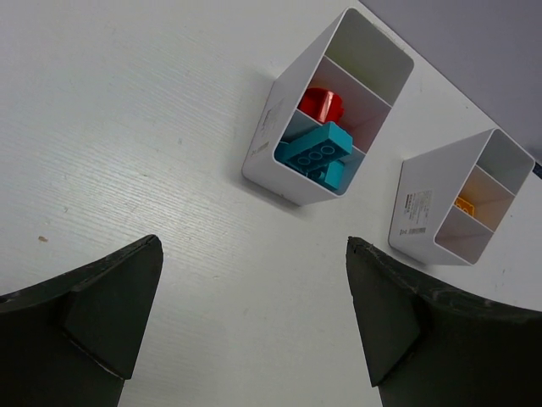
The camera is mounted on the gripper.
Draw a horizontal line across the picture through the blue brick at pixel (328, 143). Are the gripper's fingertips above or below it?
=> below
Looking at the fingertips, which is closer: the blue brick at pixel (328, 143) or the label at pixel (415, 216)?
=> blue brick
